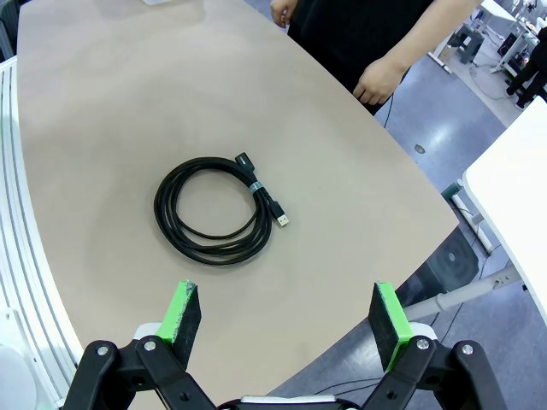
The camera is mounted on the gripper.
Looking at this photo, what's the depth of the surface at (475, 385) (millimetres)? That's 66 millimetres.
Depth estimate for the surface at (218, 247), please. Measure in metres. About 0.368 metres from the camera.
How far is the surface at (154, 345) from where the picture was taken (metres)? 0.085 metres.
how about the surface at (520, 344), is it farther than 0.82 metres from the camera Yes
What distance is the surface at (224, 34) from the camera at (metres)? It's roughly 0.594 metres from the lens.
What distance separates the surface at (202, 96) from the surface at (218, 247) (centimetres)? Estimated: 27.6 centimetres.
